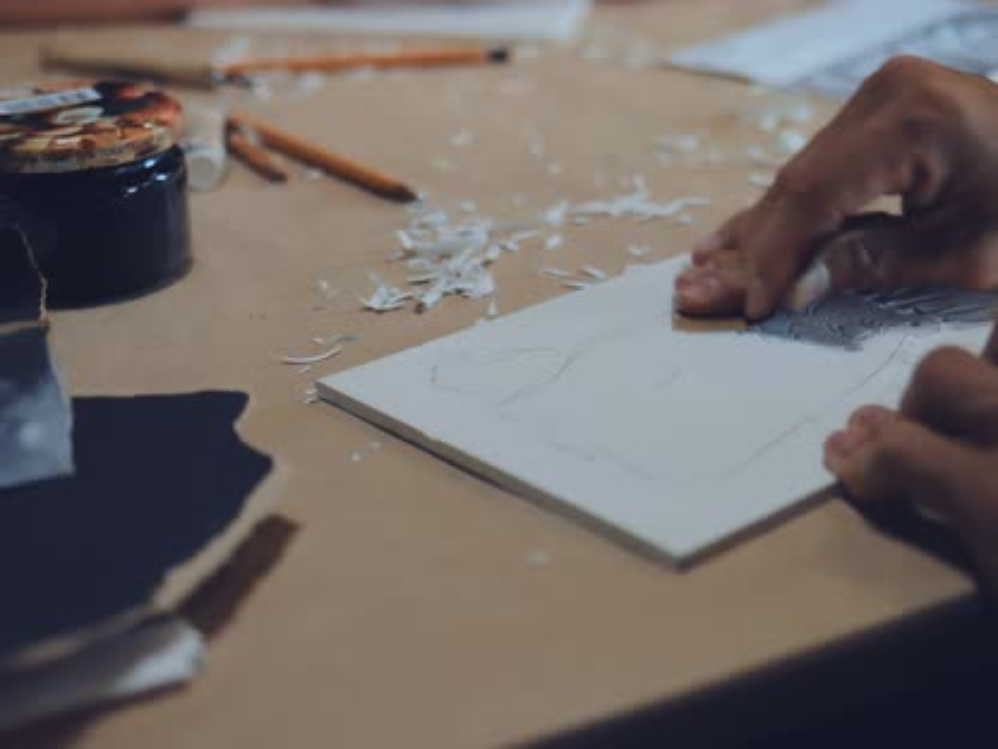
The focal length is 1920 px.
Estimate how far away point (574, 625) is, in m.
0.470
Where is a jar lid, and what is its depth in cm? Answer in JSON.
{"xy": [63, 128], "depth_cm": 61.2}
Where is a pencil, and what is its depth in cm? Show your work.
Position in the image: (370, 61)
Opposite edges: (221, 68), (509, 54)
Size in pixels = sqrt((509 - 221)^2 + (68 - 54)^2) = 288 px
Real size ≈ 13.6 cm
Depth = focal length * real size / size in pixels = 1920 * 13.6 / 288 = 90.7 cm
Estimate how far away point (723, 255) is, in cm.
61.0
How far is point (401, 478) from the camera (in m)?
0.524
